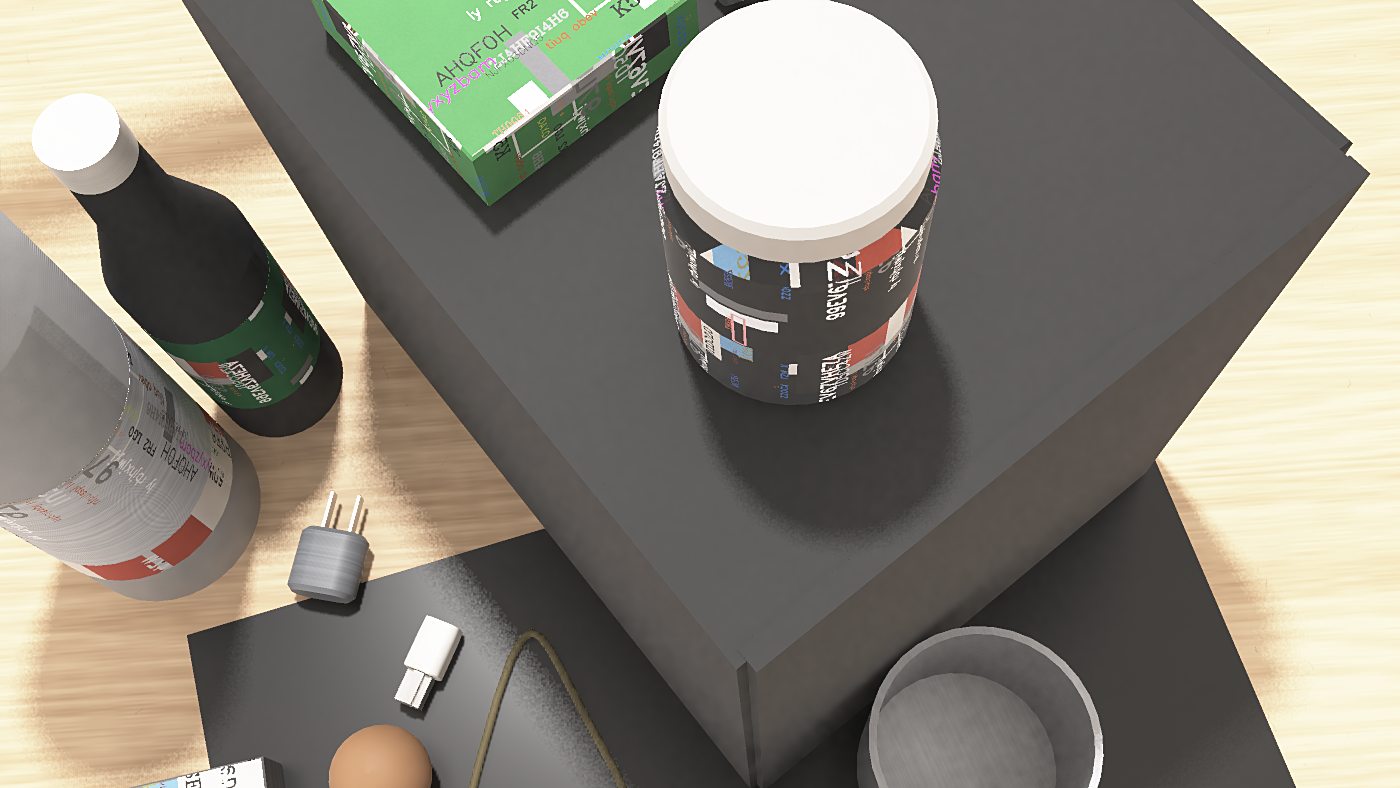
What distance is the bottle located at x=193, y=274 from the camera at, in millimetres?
around 578 mm
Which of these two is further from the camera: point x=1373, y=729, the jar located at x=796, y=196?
point x=1373, y=729
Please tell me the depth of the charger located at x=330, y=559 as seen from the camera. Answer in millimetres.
around 676 mm
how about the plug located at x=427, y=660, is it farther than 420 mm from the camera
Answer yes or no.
yes
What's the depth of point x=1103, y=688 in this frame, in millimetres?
around 660 mm
